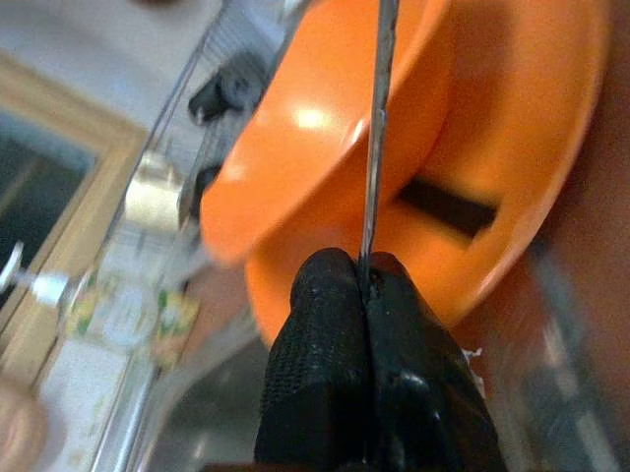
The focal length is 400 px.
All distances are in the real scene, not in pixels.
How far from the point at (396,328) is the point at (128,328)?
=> 40.7 cm.
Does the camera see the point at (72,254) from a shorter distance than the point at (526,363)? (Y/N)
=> N.
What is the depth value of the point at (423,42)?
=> 11.3 cm.
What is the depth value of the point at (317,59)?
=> 26.0 cm.
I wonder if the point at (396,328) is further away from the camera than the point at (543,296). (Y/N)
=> N.
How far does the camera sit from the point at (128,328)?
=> 40.6 cm.
